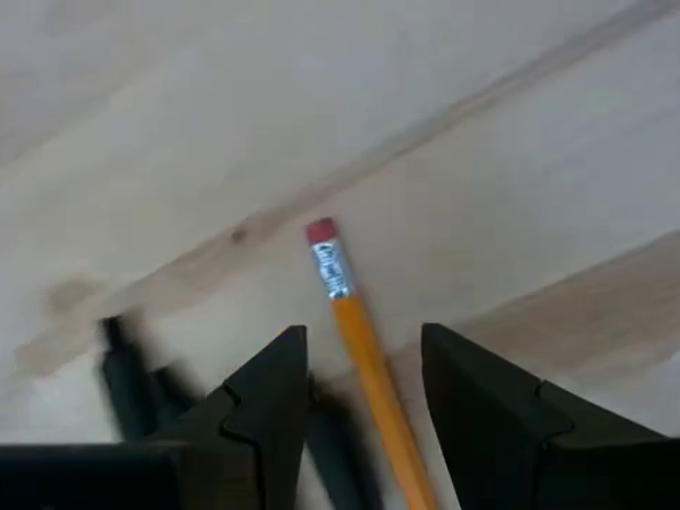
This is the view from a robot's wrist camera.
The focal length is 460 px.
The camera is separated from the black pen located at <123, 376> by 12 cm.
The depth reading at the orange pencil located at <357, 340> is 12 cm.
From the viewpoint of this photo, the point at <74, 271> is 13 cm away.
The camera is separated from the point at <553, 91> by 10 cm.
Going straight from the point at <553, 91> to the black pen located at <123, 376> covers 13 cm.
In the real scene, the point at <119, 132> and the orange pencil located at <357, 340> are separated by 8 cm, point to point.
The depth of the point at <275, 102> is 11 cm.
